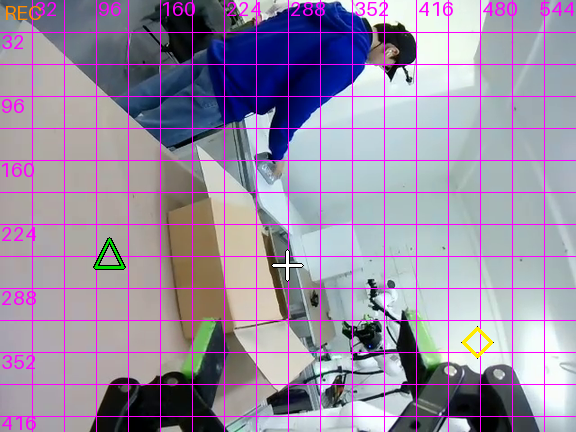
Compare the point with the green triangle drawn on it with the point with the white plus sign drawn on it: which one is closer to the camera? Should be the point with the green triangle drawn on it.
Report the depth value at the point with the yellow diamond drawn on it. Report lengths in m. Roughly 2.746 m.
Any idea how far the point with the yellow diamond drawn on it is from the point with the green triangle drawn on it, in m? It's about 3.393 m.
